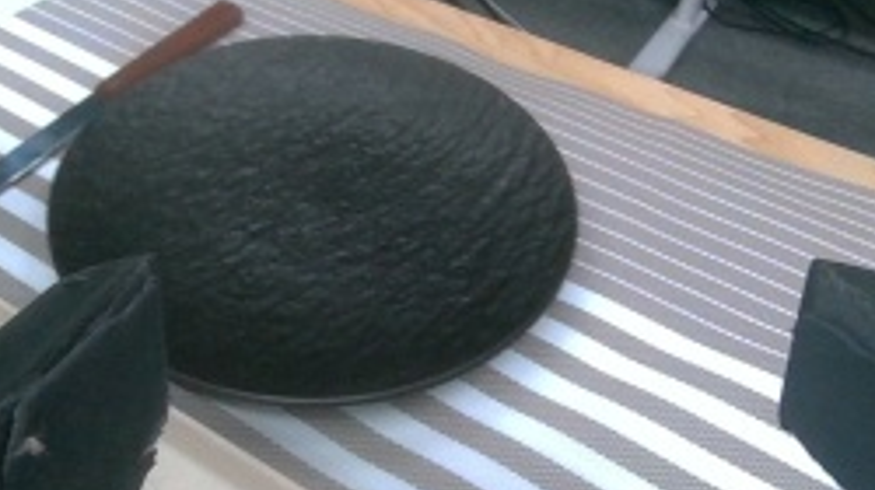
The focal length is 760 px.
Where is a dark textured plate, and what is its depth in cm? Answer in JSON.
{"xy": [341, 190], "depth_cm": 32.5}
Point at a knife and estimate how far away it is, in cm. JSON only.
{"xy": [222, 19], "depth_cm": 40.7}
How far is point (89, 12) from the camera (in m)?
0.420
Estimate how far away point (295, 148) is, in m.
0.340
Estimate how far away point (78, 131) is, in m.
0.348
